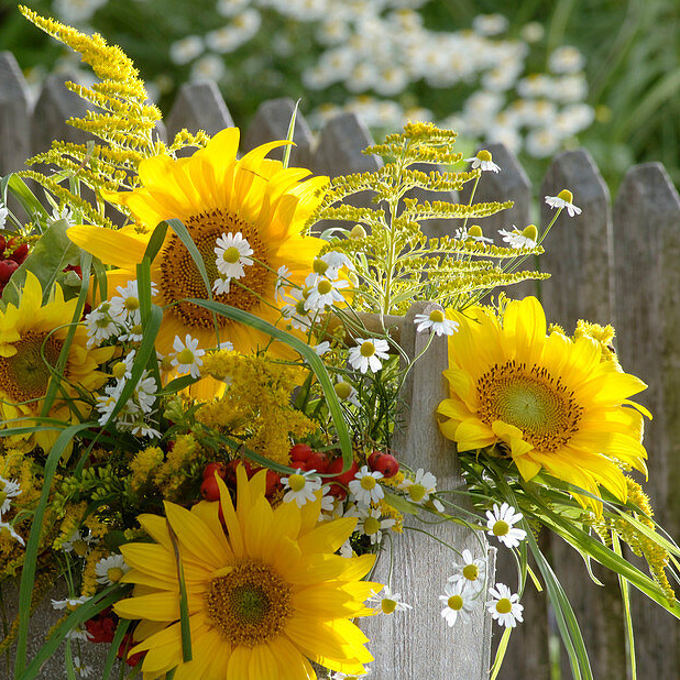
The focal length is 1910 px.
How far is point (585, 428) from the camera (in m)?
0.98
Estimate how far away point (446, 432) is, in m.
0.98
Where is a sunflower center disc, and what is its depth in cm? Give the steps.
Pixel: (189, 274)
Endpoints: (168, 308), (251, 225)
Size in pixels = √((251 − 168)² + (308 − 225)²) = 117 px
Physical size ≈ 6.1 cm
Depth = focal length × physical size ÷ size in pixels = 1910 × 6.1 ÷ 117 = 99.6 cm
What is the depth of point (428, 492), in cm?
96.1
